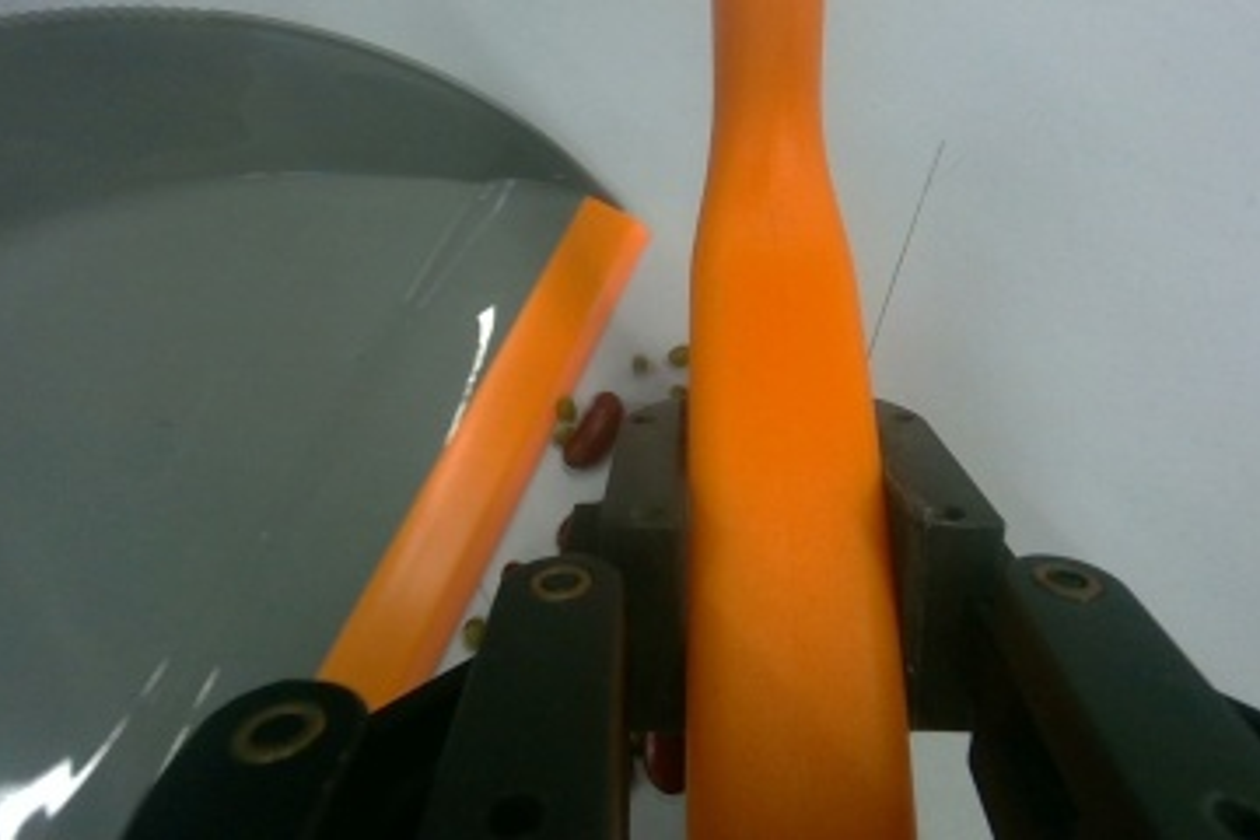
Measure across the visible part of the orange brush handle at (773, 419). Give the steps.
Real size ≈ 2.2 cm
Endpoints: (689, 422), (871, 417)
Size in pixels = √((871 - 689)² + (422 - 417)²) = 182 px
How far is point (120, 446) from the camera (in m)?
0.156
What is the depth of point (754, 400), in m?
0.092
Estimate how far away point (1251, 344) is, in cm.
17.7
